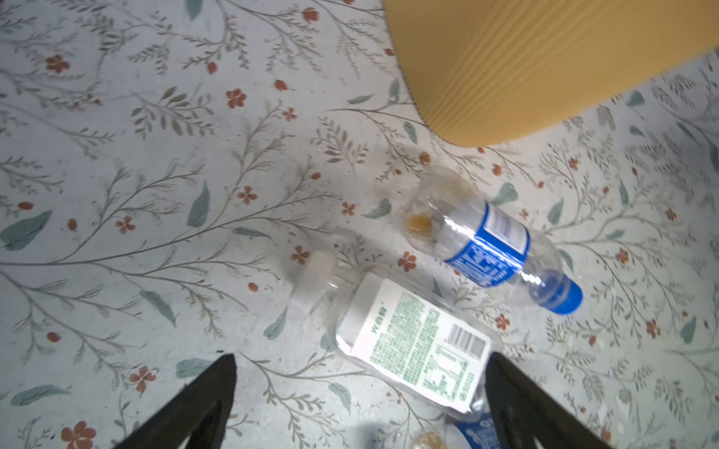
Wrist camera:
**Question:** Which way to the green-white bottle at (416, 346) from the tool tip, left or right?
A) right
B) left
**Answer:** A

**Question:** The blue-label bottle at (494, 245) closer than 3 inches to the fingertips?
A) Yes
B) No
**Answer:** B

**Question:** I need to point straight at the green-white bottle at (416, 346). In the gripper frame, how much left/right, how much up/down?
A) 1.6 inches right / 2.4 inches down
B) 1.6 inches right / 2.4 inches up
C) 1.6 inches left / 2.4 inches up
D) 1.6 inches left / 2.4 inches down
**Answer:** A

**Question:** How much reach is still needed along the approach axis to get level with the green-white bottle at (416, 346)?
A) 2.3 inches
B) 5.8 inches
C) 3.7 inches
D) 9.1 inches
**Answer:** A

